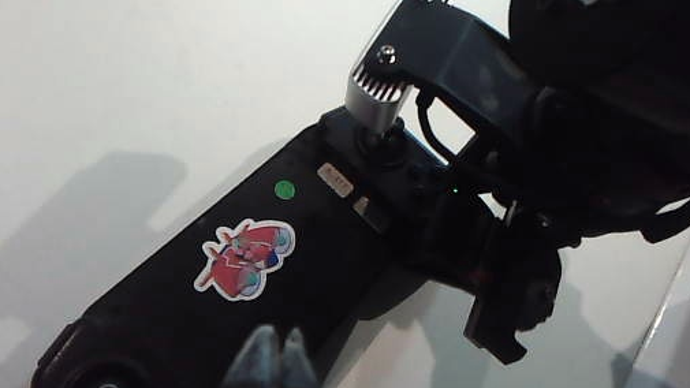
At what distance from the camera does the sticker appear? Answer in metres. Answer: 0.283m
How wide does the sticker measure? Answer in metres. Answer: 0.037m
